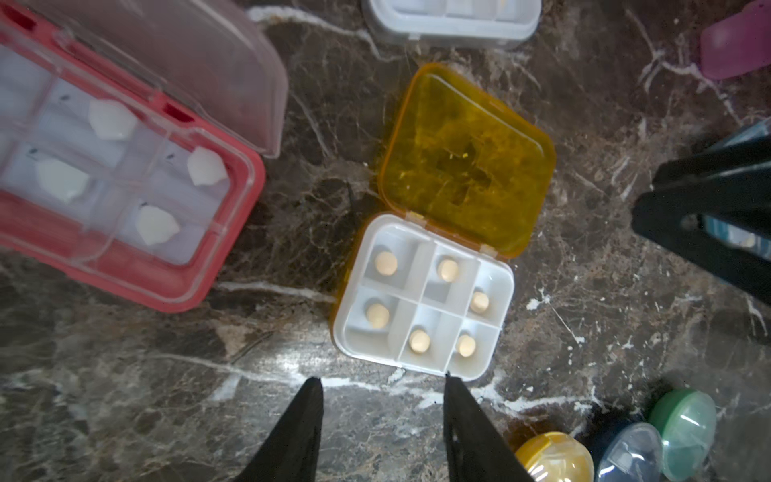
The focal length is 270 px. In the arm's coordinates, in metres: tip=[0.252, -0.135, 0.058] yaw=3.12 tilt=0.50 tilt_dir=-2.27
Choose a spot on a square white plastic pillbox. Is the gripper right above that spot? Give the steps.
Square white plastic pillbox: pixel (427, 303)
Going straight down, the gripper lands at: (358, 349)
Offset right in the image ≈ 0.035 m
Offset up in the image ≈ 0.017 m
Image right, in the arm's axes = (cos(yaw), sin(yaw)) = (cos(3.12), sin(3.12)) = (-1.000, 0.022)
Image up, in the arm's axes = (-sin(yaw), cos(yaw)) = (-0.022, -1.000)
Move = offset right × image right + offset up × image up = 0.035 × (-1.000, 0.022) + 0.017 × (-0.022, -1.000) = (-0.035, -0.016) m
Goal = tip + move = (0.252, -0.135) + (-0.035, -0.016) = (0.217, -0.151) m
Length of the move = √((-0.035)² + (-0.016)²) = 0.038 m
Lined up (within 0.02 m)? 0.038 ≥ 0.02, so no
